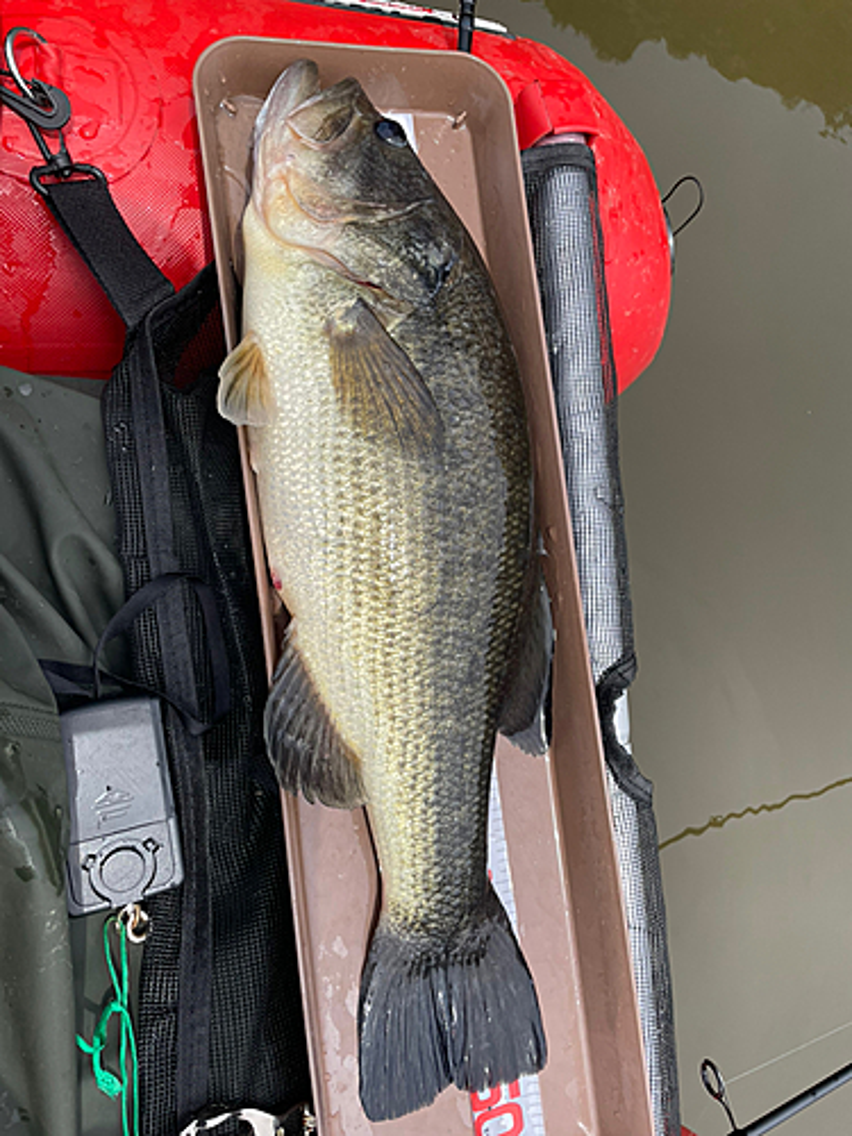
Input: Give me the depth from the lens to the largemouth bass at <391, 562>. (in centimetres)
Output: 44.5 cm.
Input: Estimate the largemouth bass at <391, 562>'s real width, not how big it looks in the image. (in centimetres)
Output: 11.9 cm.
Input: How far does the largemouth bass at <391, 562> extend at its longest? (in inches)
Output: 18.7 in.
